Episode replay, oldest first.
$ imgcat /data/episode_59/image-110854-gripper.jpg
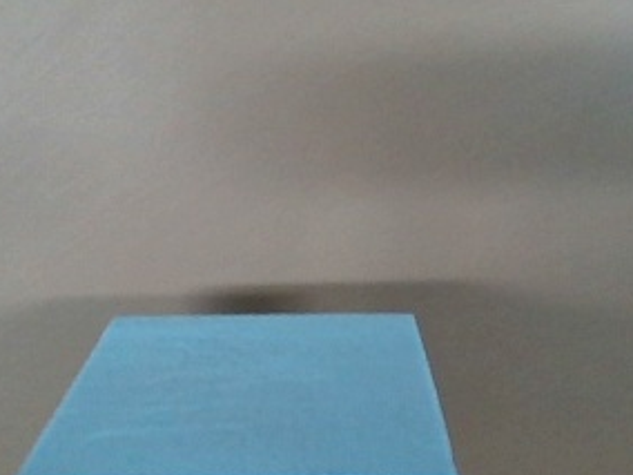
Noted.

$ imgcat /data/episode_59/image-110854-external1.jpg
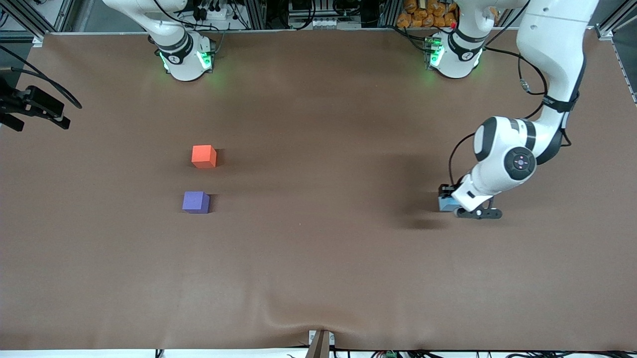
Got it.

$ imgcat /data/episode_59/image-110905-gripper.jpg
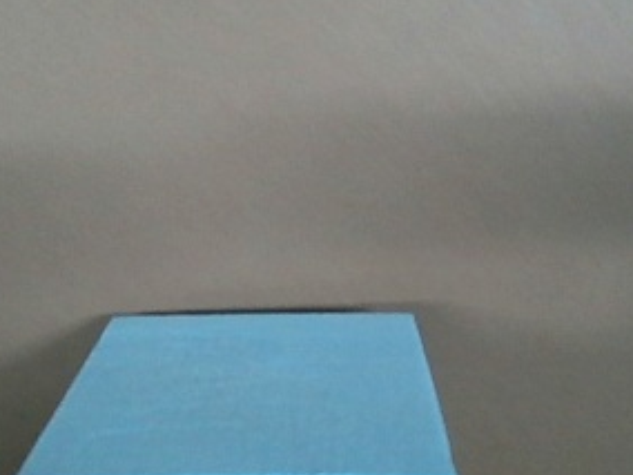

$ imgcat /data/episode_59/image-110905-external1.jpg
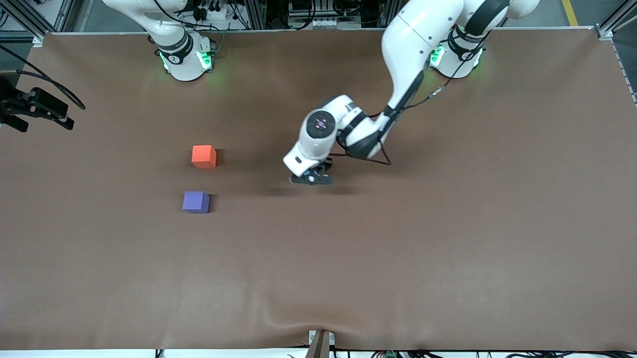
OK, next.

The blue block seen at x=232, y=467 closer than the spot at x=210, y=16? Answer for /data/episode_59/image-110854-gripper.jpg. Yes.
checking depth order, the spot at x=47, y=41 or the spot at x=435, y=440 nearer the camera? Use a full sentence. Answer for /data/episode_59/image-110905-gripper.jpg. Between the spot at x=435, y=440 and the spot at x=47, y=41, the nearer to the camera turns out to be the spot at x=435, y=440.
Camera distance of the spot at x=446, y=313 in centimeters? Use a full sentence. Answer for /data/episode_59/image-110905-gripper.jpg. The photo places the spot at x=446, y=313 at a depth of 16.9 centimeters.
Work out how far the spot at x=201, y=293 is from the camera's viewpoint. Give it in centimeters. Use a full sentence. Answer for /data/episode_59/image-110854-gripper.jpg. Along the camera's viewing axis, the spot at x=201, y=293 is 21.3 centimeters out.
